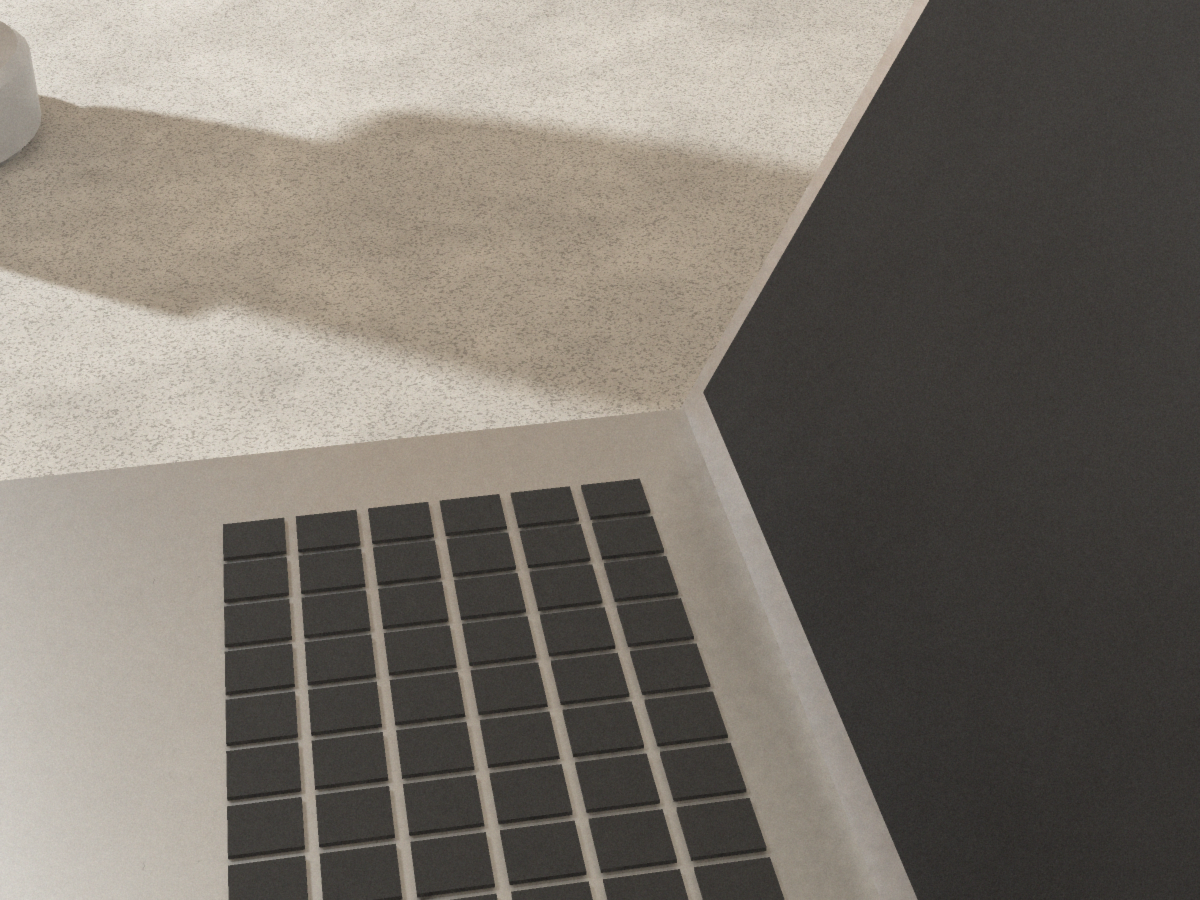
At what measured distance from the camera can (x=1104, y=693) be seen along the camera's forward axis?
1.240 feet

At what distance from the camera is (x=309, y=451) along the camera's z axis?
581mm

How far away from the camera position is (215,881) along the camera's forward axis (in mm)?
433

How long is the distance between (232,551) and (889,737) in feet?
0.61

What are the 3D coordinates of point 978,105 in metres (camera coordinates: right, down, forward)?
(0.090, -0.081, 0.495)

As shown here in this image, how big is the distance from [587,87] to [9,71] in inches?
8.85

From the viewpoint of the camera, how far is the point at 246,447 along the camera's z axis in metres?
0.61

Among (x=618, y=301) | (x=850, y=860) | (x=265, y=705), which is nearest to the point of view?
(x=850, y=860)

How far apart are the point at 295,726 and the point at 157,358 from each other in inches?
8.46

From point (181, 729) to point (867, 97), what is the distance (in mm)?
241

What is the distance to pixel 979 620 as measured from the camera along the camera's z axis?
0.42 m

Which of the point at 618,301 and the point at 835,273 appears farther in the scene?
the point at 618,301

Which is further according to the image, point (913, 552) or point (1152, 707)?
point (913, 552)

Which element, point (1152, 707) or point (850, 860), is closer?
point (1152, 707)

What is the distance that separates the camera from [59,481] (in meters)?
0.57

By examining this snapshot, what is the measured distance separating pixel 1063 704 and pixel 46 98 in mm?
590

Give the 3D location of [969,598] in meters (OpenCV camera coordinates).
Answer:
(0.076, 0.030, 0.428)

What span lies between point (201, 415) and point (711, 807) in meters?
0.24

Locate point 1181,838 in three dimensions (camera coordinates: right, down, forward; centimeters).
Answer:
(9.6, 6.4, 34.7)

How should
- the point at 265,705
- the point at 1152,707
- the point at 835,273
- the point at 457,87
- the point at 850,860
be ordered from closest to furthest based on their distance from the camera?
the point at 1152,707, the point at 850,860, the point at 265,705, the point at 835,273, the point at 457,87

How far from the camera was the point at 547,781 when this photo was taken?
45.5cm

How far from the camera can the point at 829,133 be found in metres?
0.80

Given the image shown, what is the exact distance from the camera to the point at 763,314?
1.857 feet
